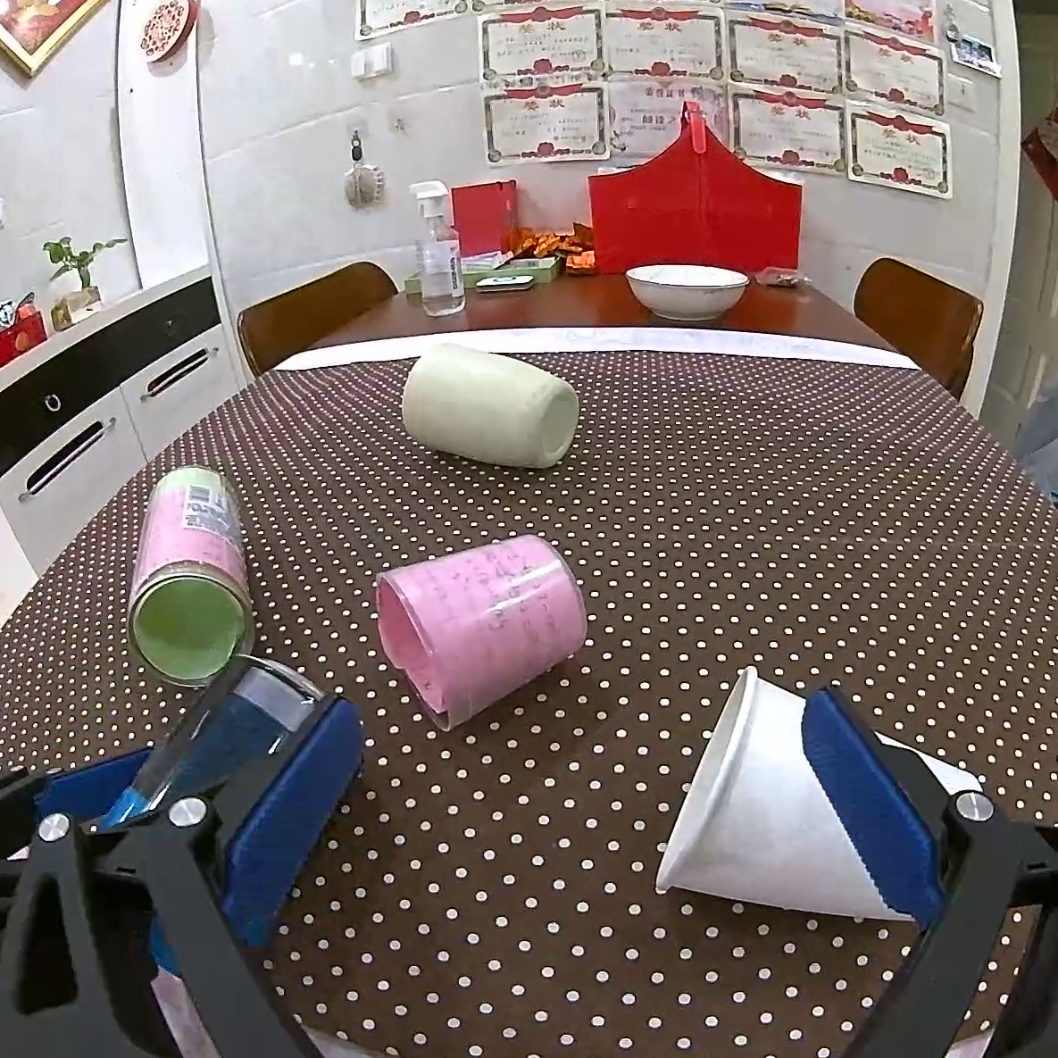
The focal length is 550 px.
If this photo were rotated 180 degrees, which would then sit nearer the bottom edge, the plain pink cup at (471,622) or the white cup at (496,409)?
[a] the white cup
[b] the plain pink cup
a

With +z pointing forward from the camera, does the white cup at (496,409) have the greater z coordinate compared with the plain pink cup at (471,622)?
[a] yes
[b] no
a

